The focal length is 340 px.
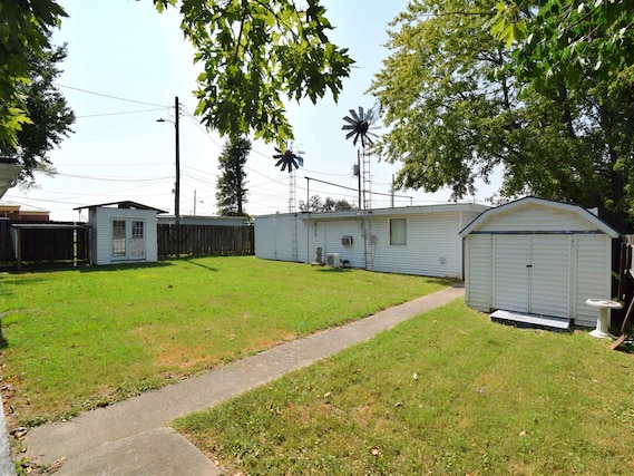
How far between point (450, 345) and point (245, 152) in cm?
3753

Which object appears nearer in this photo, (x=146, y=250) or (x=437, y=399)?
(x=437, y=399)

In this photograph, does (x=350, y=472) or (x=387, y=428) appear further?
(x=387, y=428)

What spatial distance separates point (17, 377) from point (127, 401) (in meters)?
1.61

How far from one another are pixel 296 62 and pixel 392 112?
1474cm

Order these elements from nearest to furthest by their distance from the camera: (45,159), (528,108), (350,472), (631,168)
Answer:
1. (350,472)
2. (631,168)
3. (528,108)
4. (45,159)

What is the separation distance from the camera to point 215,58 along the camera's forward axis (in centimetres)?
273

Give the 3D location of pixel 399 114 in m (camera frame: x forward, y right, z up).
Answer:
(15.31, 3.77, 5.64)

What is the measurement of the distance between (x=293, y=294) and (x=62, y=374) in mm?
5601

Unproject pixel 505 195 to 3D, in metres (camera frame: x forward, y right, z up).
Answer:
(15.29, 8.61, 1.93)

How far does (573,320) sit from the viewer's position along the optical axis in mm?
6449

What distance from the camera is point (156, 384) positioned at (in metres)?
3.83

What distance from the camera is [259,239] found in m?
21.2

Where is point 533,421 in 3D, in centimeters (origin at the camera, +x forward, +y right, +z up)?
(305, 197, -168)

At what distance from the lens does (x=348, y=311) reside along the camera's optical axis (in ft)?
23.6

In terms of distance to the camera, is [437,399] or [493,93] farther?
[493,93]

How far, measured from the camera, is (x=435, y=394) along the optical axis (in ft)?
11.7

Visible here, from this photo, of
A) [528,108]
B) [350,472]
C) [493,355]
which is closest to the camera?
[350,472]

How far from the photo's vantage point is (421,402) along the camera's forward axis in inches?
134

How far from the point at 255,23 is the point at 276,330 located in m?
4.62

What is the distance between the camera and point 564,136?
1152 cm

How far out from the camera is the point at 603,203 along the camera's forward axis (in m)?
12.0

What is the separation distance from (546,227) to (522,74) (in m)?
4.69
